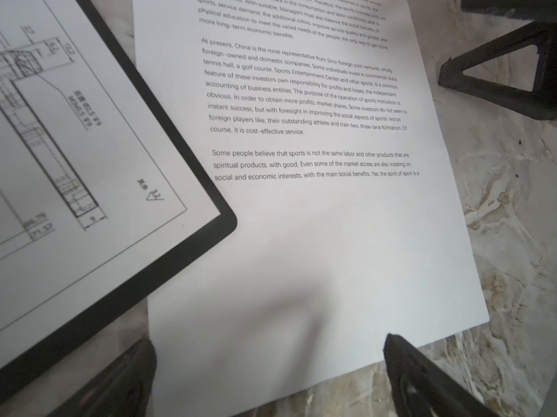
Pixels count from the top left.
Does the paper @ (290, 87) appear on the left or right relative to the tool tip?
right
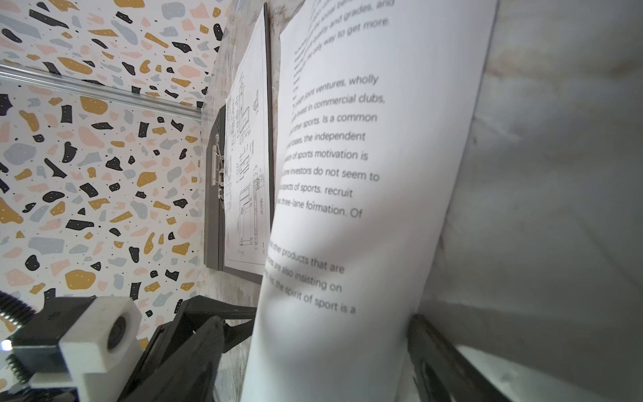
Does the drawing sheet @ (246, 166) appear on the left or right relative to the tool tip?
left
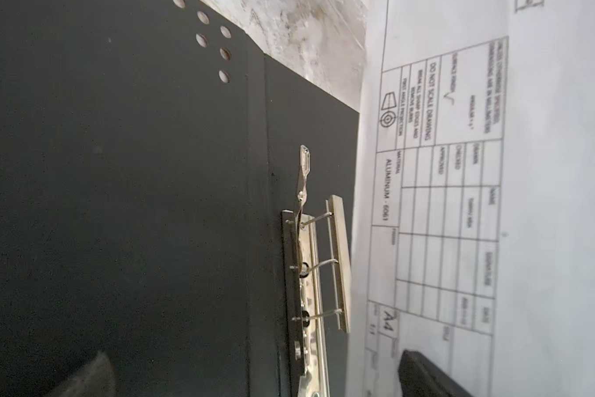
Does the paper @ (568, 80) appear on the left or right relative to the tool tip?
right
